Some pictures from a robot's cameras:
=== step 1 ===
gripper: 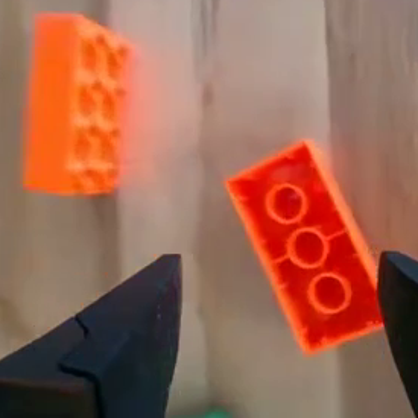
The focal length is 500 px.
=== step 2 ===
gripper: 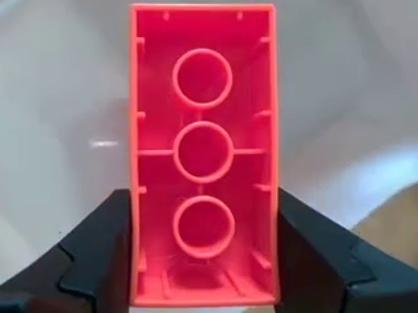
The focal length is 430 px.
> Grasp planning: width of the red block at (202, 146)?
Best guess: 3.0 cm.
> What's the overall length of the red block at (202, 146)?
I make the red block at (202, 146) about 6.1 cm.
